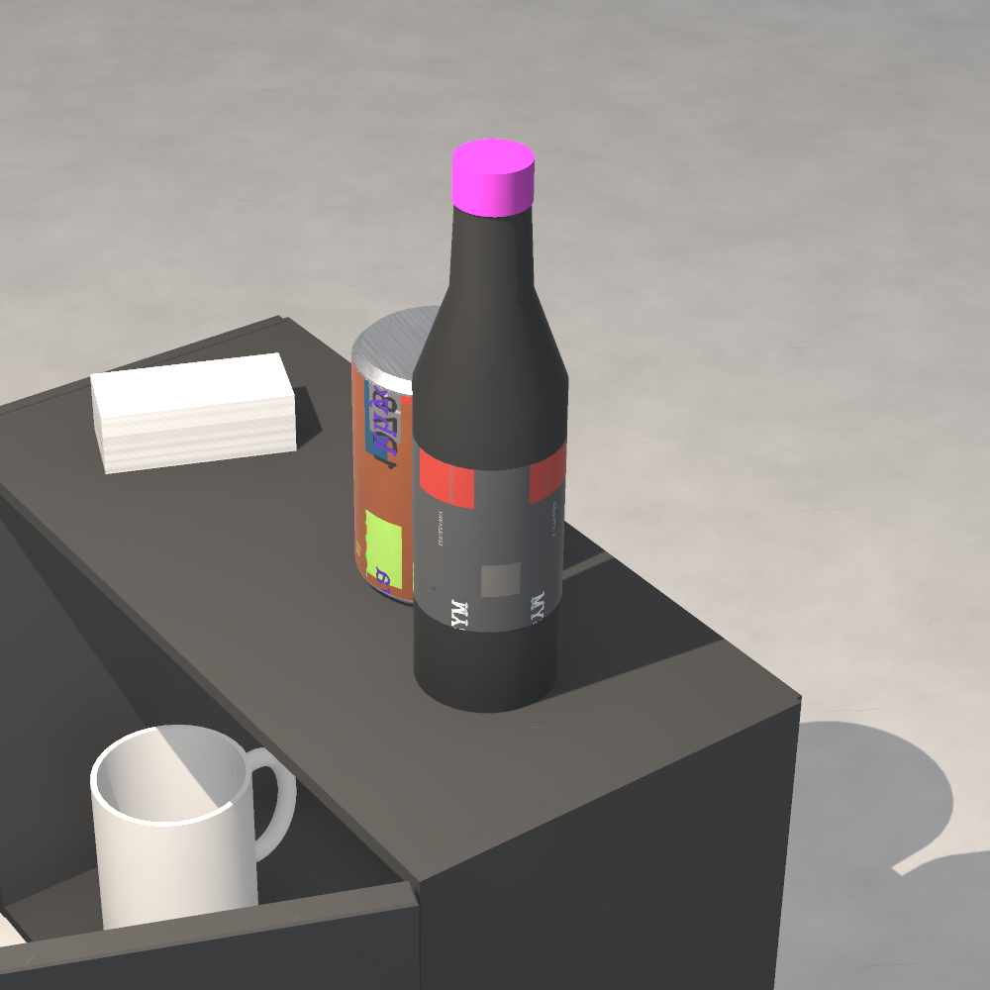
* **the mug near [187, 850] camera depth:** 4.2 ft
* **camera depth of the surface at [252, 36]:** 7.8 ft
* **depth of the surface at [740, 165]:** 7.1 ft
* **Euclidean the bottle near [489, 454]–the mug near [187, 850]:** 1.3 ft
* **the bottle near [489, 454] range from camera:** 3.2 ft
